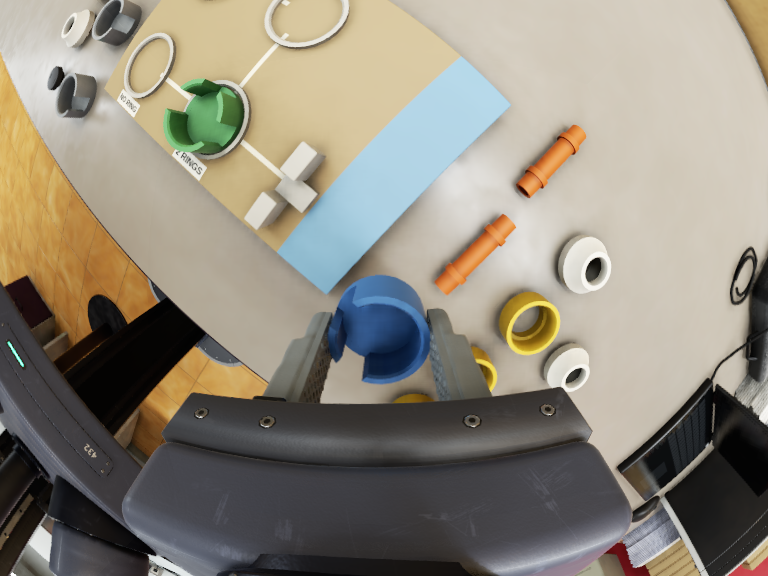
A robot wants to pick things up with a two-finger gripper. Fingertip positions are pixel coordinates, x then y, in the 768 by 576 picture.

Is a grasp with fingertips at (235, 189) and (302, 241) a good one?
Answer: Yes

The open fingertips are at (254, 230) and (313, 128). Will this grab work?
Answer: Yes

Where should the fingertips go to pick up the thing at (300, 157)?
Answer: [[269, 169], [324, 214]]

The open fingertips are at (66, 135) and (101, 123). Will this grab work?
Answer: No

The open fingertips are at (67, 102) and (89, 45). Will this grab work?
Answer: No

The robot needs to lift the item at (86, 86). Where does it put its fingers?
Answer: [[73, 126], [90, 65]]

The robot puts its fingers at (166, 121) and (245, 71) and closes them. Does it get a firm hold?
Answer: Yes

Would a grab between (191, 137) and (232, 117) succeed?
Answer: No

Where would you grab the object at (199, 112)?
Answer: [[197, 168], [231, 72]]

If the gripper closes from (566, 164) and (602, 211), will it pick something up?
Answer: No

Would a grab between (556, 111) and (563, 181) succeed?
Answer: Yes

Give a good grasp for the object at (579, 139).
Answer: [[534, 141], [561, 177]]

